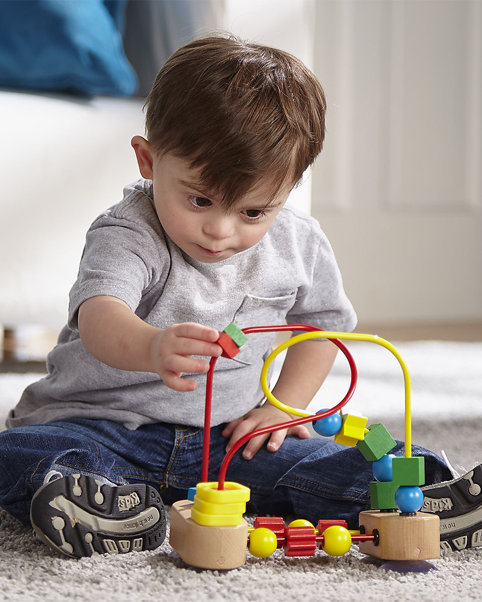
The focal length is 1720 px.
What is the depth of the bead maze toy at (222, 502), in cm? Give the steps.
Edges: (170, 518), (437, 518)
True span ≈ 25.3 cm
Span in pixels = 437 − 170 = 267 px
Depth = focal length × true span ÷ span in pixels = 1720 × 25.3 ÷ 267 = 163.0 cm
